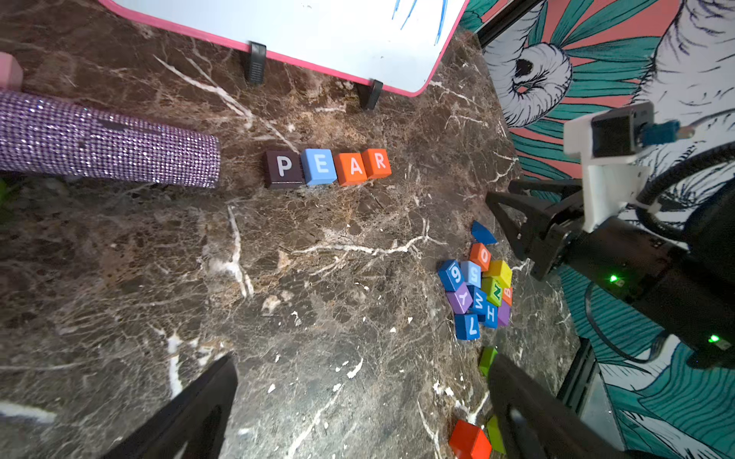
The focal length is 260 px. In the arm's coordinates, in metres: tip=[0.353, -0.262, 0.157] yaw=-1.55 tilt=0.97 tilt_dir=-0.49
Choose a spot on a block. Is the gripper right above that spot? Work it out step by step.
Block: at (352, 168)
Going straight down, the gripper lands at: (258, 342)
Offset right in the image ≈ 0.072 m
Offset up in the image ≈ 0.159 m
Image right, in the arm's axes = (cos(yaw), sin(yaw)) = (cos(-1.55), sin(-1.55)) = (0.021, -1.000)
Image up, in the arm's axes = (-sin(yaw), cos(yaw)) = (1.000, 0.021)
Move = offset right · image right + offset up · image up = 0.072 · (0.021, -1.000) + 0.159 · (1.000, 0.021) = (0.161, -0.069) m
Target = tip + move = (0.353, -0.262) + (0.161, -0.069) = (0.514, -0.331) m
Distance to move = √(0.161² + (-0.069)²) = 0.175 m
Lined up (within 0.02 m)? 0.175 ≥ 0.02, so no
